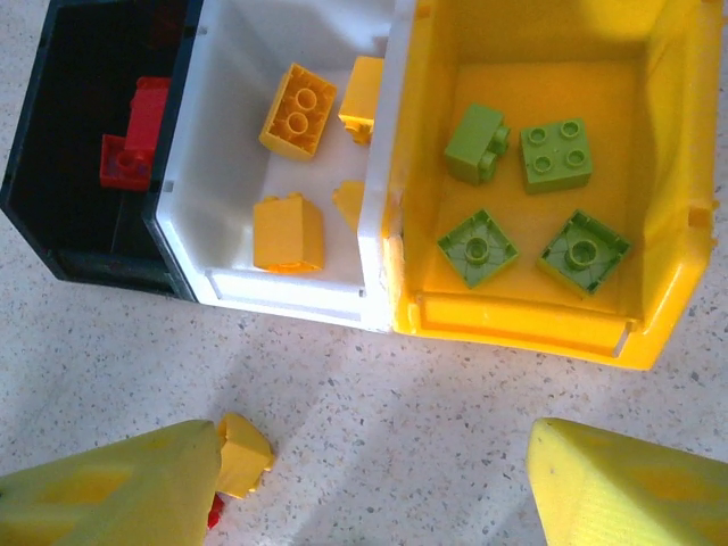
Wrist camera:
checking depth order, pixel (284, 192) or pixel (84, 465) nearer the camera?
Pixel (84, 465)
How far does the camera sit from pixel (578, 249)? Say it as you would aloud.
Two hundred twenty millimetres
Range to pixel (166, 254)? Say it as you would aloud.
Two hundred forty-six millimetres
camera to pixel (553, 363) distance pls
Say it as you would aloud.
Two hundred thirty-five millimetres
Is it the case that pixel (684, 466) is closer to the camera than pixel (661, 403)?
Yes
